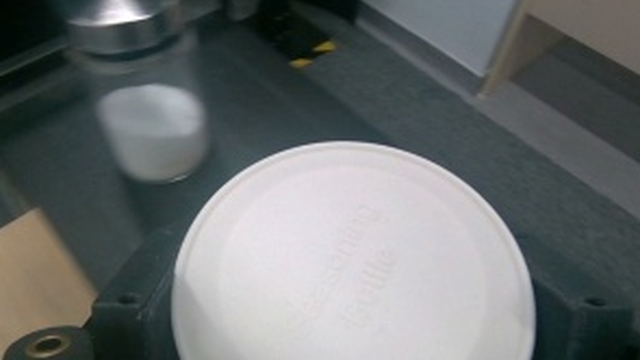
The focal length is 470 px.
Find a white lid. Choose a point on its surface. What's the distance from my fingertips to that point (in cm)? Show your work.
Where the fingertips would meet: pixel (331, 257), depth ≈ 11.2 cm
White lid: pixel (354, 304), depth ≈ 8.6 cm
Forward = object depth - fingertip depth = 8.6 - 11.2 = -2.6 cm
Right of the fingertips ≈ 0.2 cm
Down from the fingertips ≈ 0.7 cm
Straight-line distance = √(forward² + right² + down²) = √((-2.6)² + 0.2² + 0.7²) = 2.7 cm
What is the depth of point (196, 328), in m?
0.09
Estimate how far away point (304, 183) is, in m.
0.11
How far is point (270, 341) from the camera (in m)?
0.08
